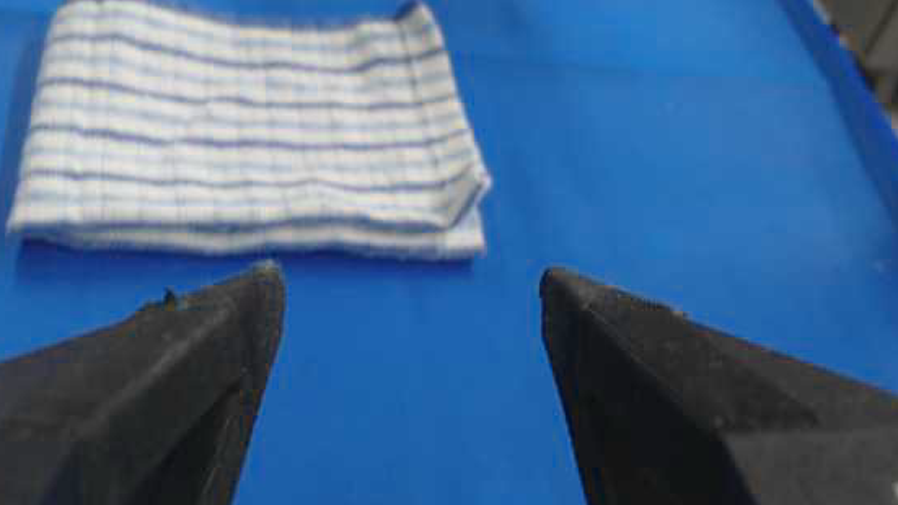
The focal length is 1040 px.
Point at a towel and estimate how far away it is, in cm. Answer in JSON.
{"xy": [191, 129], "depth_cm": 42.7}
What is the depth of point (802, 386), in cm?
10.3
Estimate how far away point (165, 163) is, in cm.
41.0
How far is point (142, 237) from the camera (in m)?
0.387
